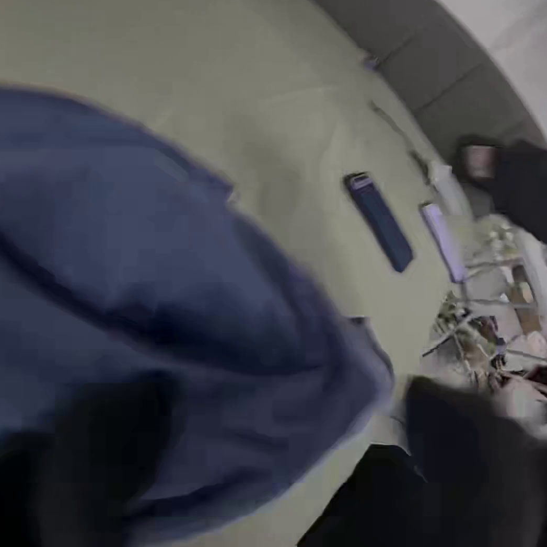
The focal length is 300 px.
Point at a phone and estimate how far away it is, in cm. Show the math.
Position in the image: (360, 186)
Opposite edges: (352, 173), (407, 265)
Span in the image = sqrt((407 - 352)^2 + (265 - 173)^2) = 107 px
Real span: about 13.9 cm
Depth = focal length * real span / span in the image = 300 * 13.9 / 107 = 39.0 cm
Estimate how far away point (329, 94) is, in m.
0.429
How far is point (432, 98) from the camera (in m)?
0.620
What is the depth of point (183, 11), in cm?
30.2
